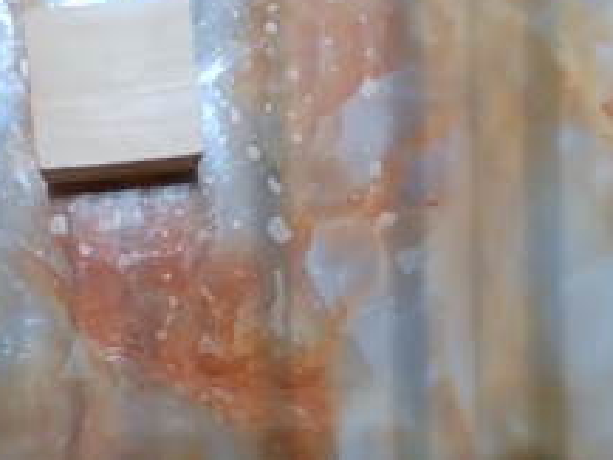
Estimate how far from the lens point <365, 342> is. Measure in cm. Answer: About 43.5 centimeters
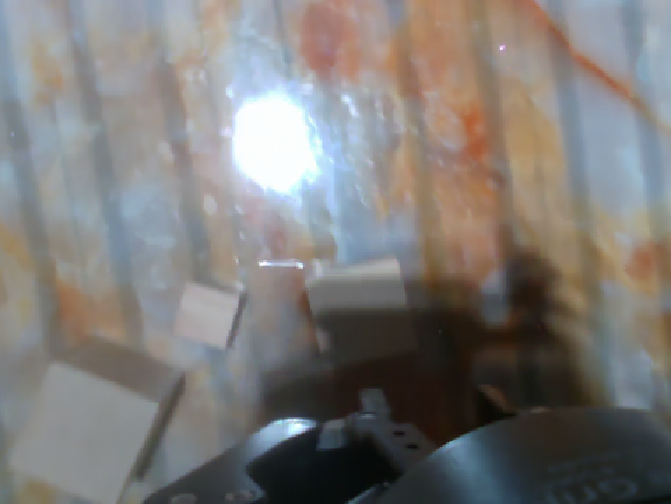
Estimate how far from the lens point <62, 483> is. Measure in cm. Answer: About 31.0 centimeters
